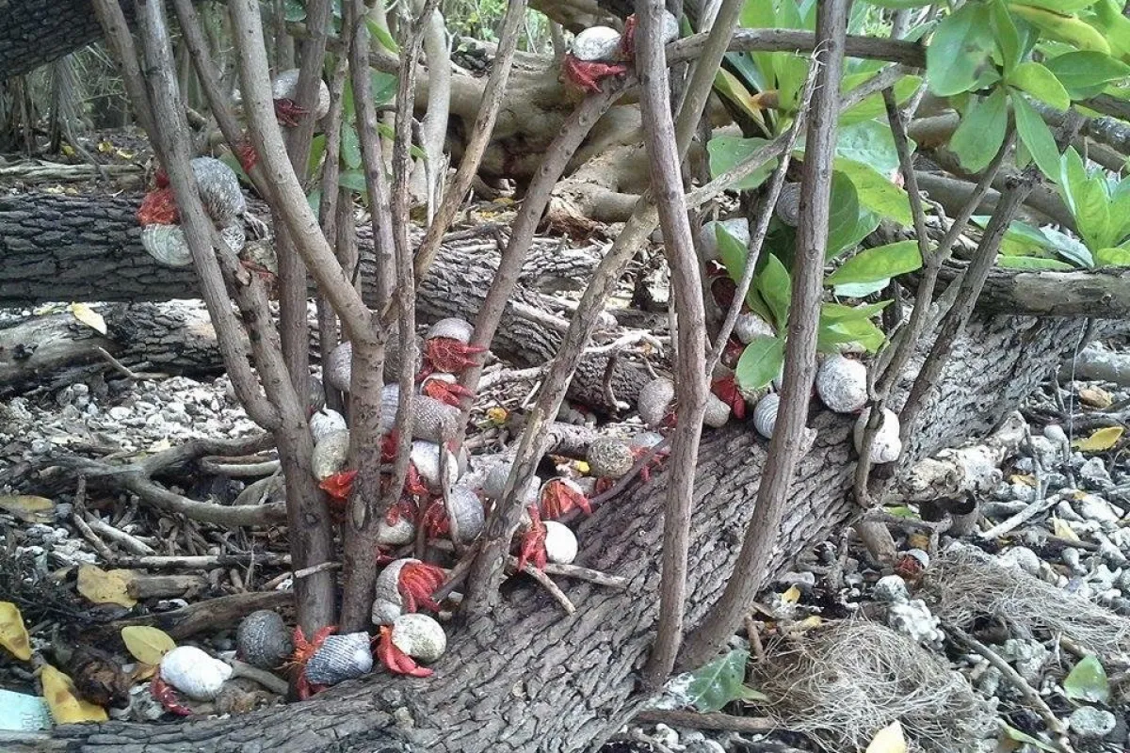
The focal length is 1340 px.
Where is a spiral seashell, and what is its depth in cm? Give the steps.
Location: (194, 672)
Endpoints: (160, 661), (222, 683)
Apparent span = sqrt((222 - 160)^2 + (683 - 661)^2) = 66 px
True span ≈ 5.9 cm
Depth = focal length * true span / apparent span = 1340 * 5.9 / 66 = 119.8 cm
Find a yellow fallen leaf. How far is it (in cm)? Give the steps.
Location: (67, 699)
Endpoints: (40, 674), (106, 720)
Apparent span = sqrt((106 - 40)^2 + (720 - 674)^2) = 80 px
True span ≈ 7.3 cm
Depth = focal length * true span / apparent span = 1340 * 7.3 / 80 = 122.3 cm
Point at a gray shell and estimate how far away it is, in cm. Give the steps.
Location: (340, 660)
Endpoints: (306, 677), (367, 646)
Apparent span = sqrt((367 - 306)^2 + (677 - 646)^2) = 68 px
True span ≈ 5.9 cm
Depth = focal length * true span / apparent span = 1340 * 5.9 / 68 = 116.3 cm
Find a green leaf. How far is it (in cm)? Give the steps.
Location: (878, 264)
Endpoints: (824, 280), (920, 253)
Apparent span = sqrt((920 - 824)^2 + (280 - 253)^2) = 100 px
True span ≈ 9.7 cm
Depth = focal length * true span / apparent span = 1340 * 9.7 / 100 = 130.0 cm
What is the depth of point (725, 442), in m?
1.432
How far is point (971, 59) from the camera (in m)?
1.028
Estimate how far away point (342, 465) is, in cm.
120.9
